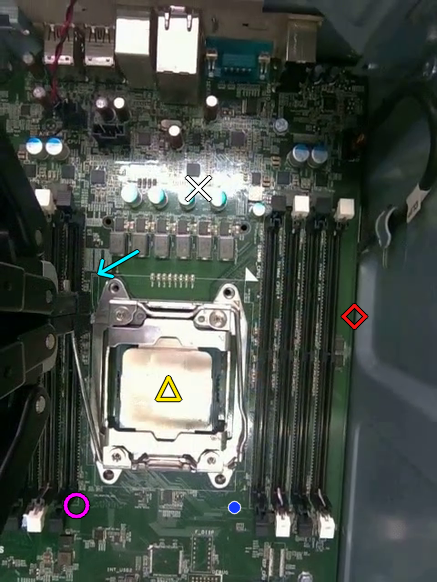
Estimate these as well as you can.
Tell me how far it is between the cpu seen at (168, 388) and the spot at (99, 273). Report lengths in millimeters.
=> Roughly 66 millimetres
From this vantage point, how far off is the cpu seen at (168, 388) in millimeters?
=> Roughly 173 millimetres
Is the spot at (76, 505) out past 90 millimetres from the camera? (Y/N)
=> Y
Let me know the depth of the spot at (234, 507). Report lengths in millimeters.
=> Roughly 185 millimetres
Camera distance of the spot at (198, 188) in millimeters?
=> Roughly 178 millimetres
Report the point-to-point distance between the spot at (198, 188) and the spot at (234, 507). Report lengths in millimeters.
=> Roughly 164 millimetres
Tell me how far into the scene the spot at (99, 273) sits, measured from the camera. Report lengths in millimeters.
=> Roughly 179 millimetres
